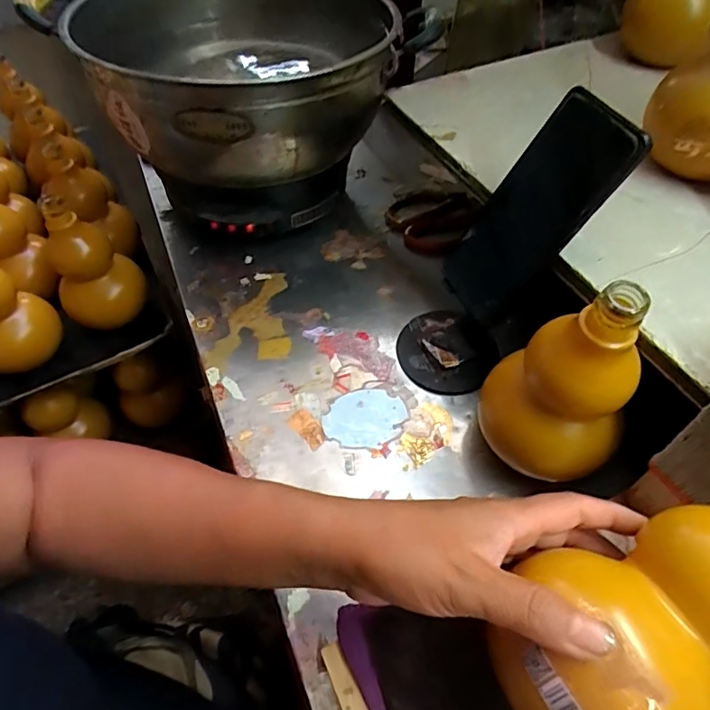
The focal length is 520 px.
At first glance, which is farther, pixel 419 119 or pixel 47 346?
pixel 47 346

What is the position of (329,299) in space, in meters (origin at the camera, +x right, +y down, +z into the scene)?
(-0.026, -0.056, 0.518)

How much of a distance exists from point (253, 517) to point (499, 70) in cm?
50.1

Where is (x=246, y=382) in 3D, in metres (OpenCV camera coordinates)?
(-0.096, 0.024, 0.457)

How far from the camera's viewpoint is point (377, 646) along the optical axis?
0.295 m

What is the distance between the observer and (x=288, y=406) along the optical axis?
442 millimetres

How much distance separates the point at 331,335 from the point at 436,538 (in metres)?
0.282

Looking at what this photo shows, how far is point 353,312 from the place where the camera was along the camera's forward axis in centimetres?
50.4

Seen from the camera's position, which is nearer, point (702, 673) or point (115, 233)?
point (702, 673)

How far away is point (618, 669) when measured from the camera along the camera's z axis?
198mm

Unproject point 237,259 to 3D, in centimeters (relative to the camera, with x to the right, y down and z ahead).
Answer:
(-12.7, -10.2, 55.4)

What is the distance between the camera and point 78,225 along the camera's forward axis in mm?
566

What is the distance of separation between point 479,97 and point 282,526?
438mm

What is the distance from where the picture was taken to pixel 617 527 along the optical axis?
264 mm

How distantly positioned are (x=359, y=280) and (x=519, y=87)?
0.244 meters

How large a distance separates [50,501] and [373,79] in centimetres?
41.9

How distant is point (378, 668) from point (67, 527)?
0.193 metres

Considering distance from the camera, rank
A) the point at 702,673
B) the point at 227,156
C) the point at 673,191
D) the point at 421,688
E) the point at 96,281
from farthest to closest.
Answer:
the point at 96,281, the point at 227,156, the point at 673,191, the point at 421,688, the point at 702,673

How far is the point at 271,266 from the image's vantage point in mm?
550

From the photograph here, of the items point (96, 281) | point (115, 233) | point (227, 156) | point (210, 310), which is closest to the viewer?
point (227, 156)

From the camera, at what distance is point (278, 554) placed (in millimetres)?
258

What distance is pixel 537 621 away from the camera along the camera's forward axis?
0.205 m

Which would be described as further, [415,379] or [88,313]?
[88,313]
